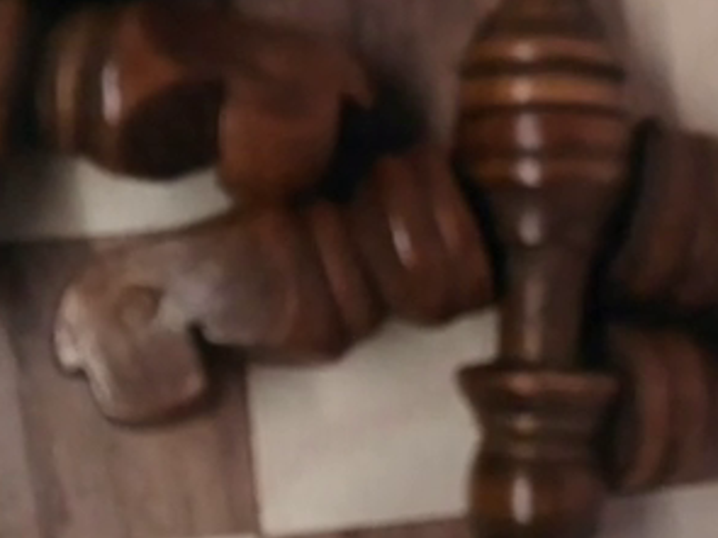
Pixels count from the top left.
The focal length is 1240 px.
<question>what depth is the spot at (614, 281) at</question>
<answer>Approx. 0.107m.</answer>
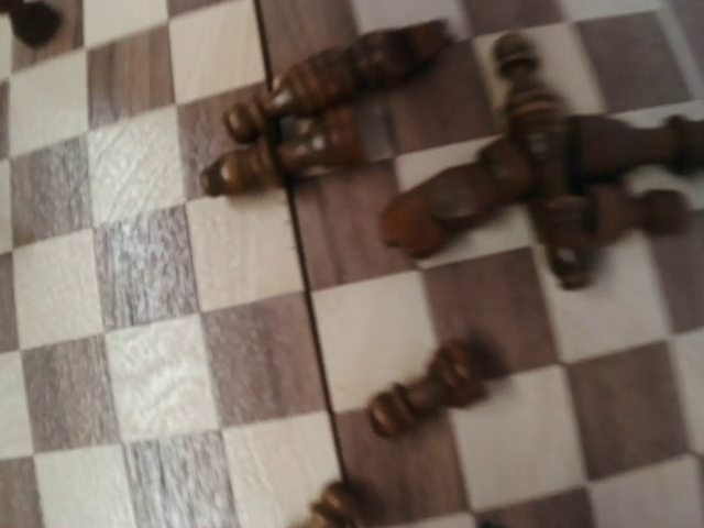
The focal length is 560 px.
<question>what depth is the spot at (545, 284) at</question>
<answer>Approx. 0.137m.</answer>
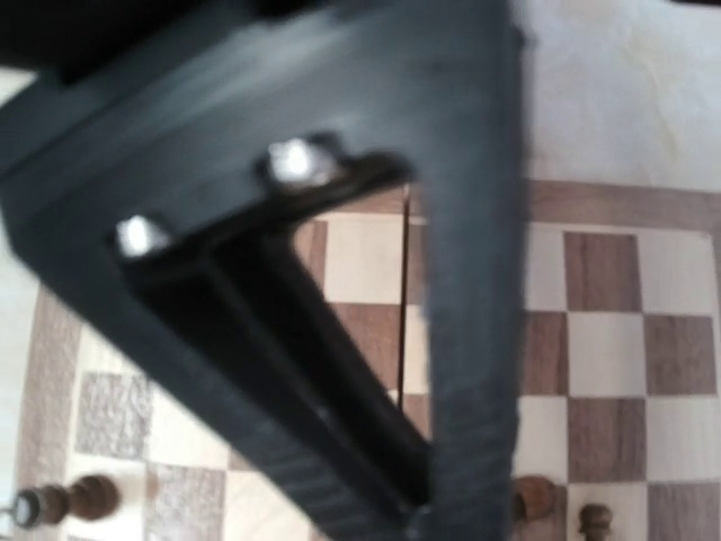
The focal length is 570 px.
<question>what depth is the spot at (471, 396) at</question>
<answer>Approx. 0.059m.</answer>
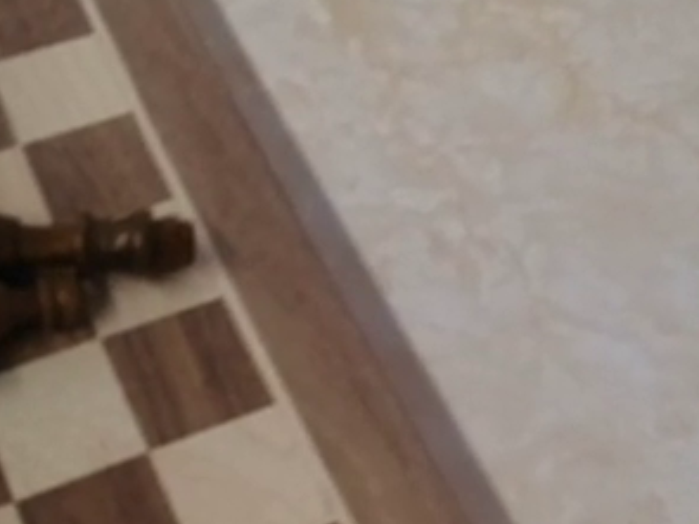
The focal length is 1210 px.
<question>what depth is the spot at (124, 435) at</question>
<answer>Approx. 0.255m.</answer>
